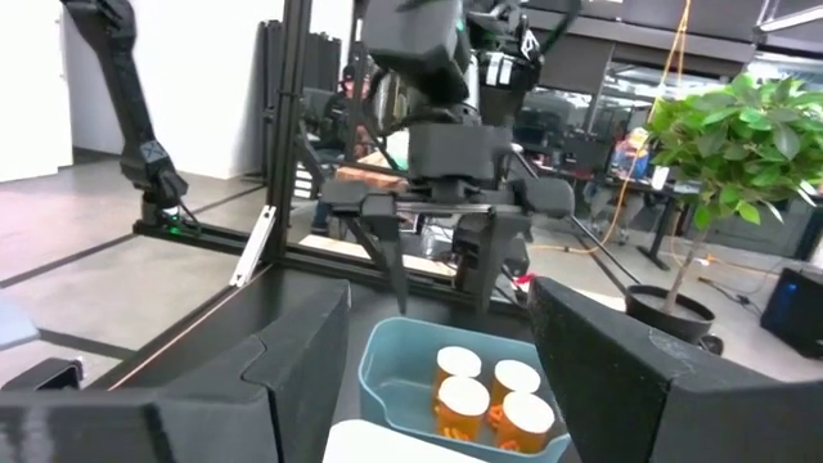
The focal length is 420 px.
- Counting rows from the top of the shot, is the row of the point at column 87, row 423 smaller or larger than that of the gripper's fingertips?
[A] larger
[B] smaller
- A
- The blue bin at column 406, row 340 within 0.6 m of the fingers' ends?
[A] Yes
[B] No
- A
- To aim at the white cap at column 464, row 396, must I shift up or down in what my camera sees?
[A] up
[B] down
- B
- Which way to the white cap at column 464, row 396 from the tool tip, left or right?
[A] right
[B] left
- A
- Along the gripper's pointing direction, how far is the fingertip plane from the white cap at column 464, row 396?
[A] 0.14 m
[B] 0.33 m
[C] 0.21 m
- C
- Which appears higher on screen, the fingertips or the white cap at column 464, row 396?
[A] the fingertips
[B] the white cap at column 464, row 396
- A
